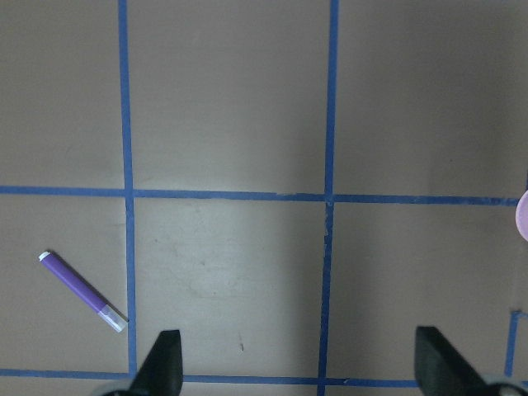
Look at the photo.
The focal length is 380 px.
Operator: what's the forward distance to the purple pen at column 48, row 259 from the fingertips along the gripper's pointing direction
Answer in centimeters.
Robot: 29.8
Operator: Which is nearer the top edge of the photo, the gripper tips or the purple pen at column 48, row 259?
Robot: the purple pen at column 48, row 259
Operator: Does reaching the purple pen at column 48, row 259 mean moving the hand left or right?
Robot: left
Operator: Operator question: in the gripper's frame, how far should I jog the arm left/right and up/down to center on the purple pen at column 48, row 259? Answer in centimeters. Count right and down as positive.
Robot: (-27.9, 5.0)
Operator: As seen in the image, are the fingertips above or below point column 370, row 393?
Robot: above
